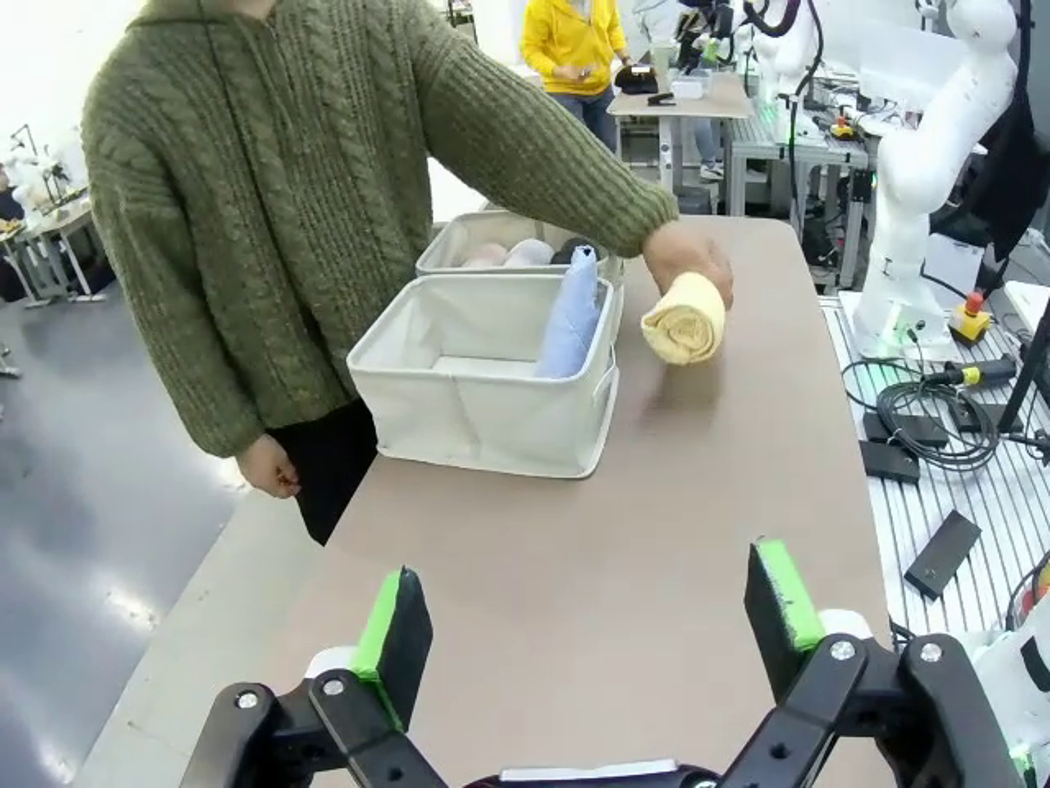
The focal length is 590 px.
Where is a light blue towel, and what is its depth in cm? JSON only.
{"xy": [575, 316], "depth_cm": 67.2}
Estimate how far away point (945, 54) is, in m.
1.749
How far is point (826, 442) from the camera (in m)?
0.658
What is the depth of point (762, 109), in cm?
274.9
